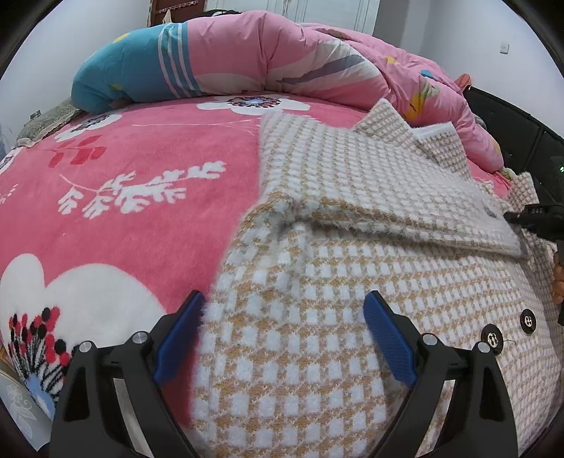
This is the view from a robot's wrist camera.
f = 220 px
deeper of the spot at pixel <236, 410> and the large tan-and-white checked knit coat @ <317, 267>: The large tan-and-white checked knit coat @ <317, 267>
